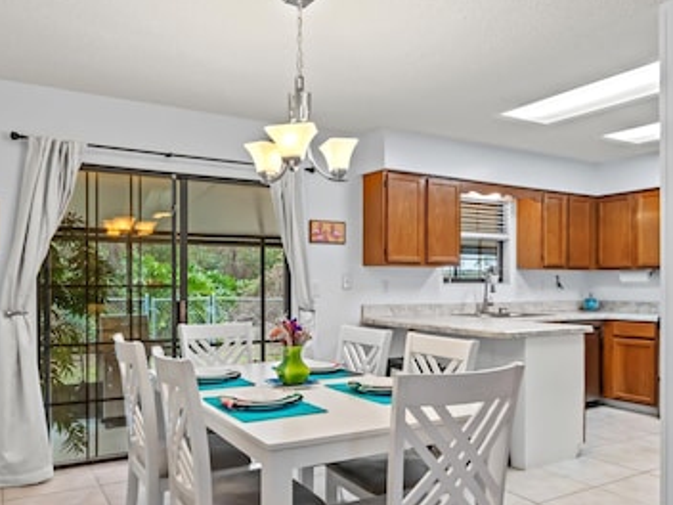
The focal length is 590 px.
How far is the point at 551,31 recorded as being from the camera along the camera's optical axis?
3.11 meters

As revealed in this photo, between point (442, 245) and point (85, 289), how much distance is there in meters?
2.89

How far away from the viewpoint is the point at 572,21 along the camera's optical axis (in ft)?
9.88

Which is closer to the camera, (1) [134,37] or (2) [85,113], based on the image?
(1) [134,37]

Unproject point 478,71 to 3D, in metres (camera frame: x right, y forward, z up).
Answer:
(0.84, 3.66, 1.06)

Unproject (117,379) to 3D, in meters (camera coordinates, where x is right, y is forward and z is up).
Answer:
(-1.55, 4.13, -0.91)

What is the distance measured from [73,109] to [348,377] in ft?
8.69

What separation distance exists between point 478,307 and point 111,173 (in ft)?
11.5

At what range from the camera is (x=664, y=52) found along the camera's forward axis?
280 centimetres

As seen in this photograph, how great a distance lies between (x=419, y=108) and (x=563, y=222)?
254cm

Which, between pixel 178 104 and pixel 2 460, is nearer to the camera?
pixel 2 460

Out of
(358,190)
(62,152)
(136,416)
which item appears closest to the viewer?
(136,416)

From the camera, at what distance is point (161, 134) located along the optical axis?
169 inches

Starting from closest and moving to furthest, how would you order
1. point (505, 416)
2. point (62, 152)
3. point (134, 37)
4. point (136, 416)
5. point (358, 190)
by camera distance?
point (505, 416), point (136, 416), point (134, 37), point (62, 152), point (358, 190)

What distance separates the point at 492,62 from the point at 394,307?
7.74ft

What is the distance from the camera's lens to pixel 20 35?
3124mm

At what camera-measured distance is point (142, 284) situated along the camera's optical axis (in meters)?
4.20

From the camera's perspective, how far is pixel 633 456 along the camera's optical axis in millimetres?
4113

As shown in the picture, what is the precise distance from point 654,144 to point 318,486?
429cm

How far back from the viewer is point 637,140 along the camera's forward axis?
530 centimetres

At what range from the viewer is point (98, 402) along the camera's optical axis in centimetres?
404

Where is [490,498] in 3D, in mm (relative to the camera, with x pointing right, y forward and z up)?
(463, 1737, -742)
